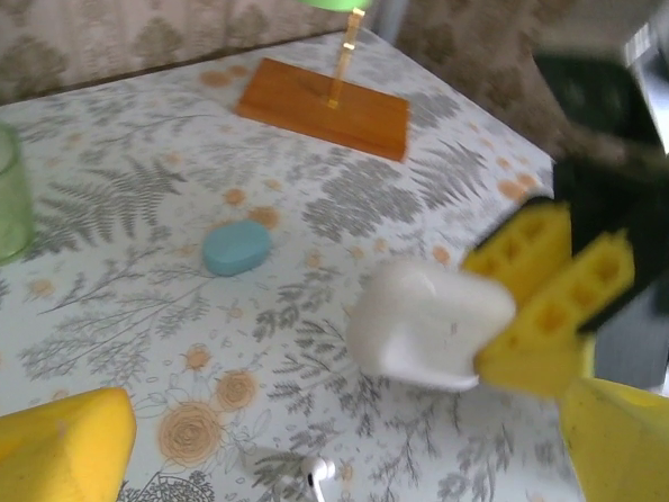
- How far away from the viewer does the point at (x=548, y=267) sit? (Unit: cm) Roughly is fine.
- 17 centimetres.
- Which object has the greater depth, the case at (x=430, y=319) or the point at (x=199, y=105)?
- The point at (x=199, y=105).
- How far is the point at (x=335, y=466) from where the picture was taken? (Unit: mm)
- 307 millimetres.
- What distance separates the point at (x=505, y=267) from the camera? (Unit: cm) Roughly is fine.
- 17 centimetres.
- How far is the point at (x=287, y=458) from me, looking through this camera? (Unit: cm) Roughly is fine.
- 30 centimetres.
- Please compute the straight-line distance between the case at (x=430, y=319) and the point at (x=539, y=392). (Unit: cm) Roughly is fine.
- 5 centimetres.
